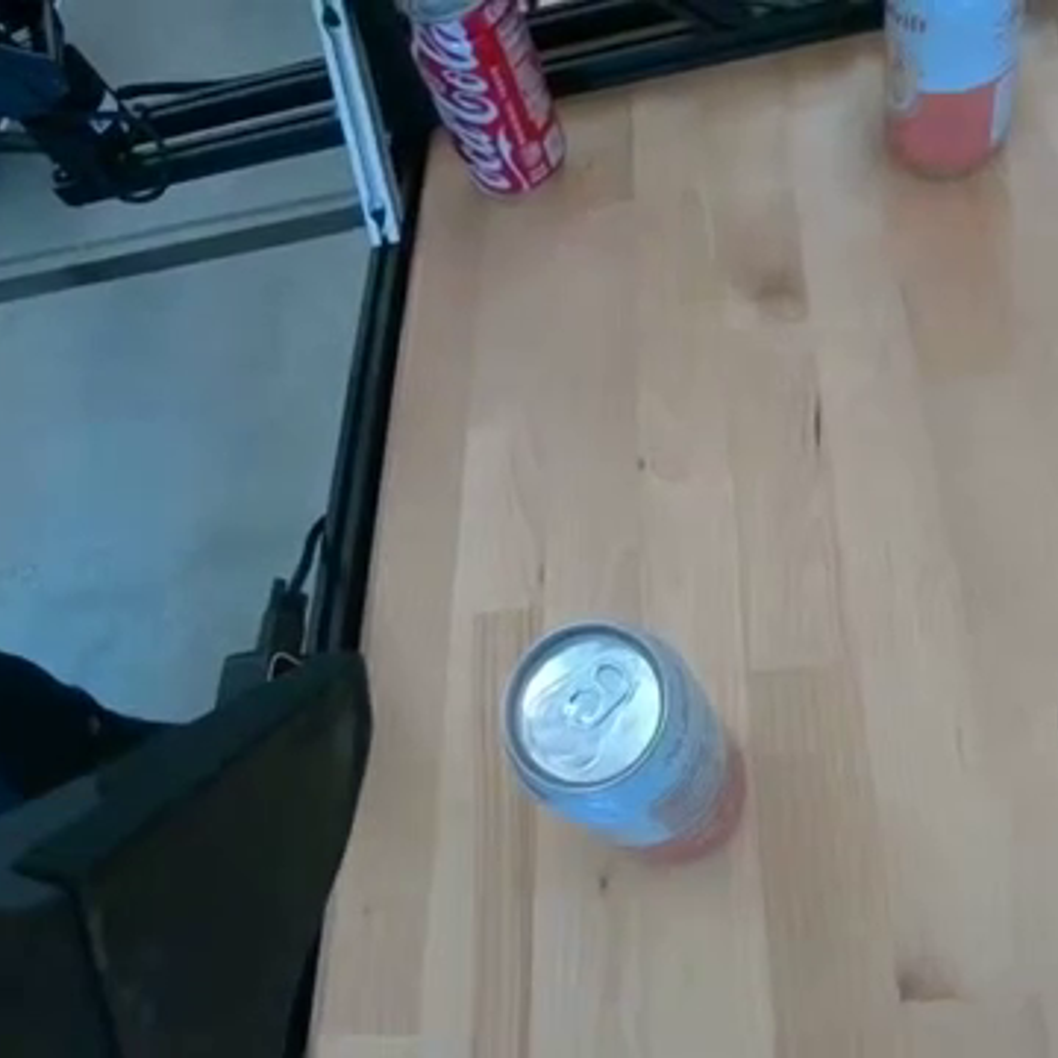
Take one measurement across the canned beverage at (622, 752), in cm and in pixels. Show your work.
True size ≈ 6.1 cm
Endpoints: (585, 828), (672, 654)
Size in the image = sqrt((672 - 585)^2 + (828 - 654)^2) = 195 px
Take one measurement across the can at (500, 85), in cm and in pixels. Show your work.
True size ≈ 6.5 cm
Endpoints: (436, 107), (542, 72)
Size in the image = sqrt((542 - 436)^2 + (107 - 72)^2) = 112 px
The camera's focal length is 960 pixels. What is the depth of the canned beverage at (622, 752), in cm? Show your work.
Depth = focal length * true size / size in the image = 960 * 6.1 / 195 = 30.0 cm
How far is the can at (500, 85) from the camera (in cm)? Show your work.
Depth = focal length * true size / size in the image = 960 * 6.5 / 112 = 55.7 cm
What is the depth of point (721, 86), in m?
0.602
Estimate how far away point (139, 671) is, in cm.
150.3
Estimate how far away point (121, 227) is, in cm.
209.8
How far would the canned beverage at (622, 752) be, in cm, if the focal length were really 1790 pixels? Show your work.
Depth = focal length * true size / size in the image = 1790 * 6.1 / 195 = 56.0 cm
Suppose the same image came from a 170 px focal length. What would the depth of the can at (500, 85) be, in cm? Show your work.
Depth = focal length * true size / size in the image = 170 * 6.5 / 112 = 9.9 cm
